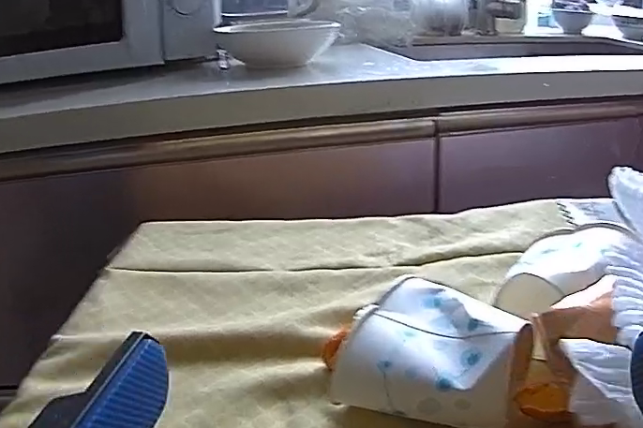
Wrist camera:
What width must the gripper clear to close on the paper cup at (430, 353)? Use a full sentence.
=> A grasp on the paper cup at (430, 353) requires a jaw opening of about 8.3 centimeters.
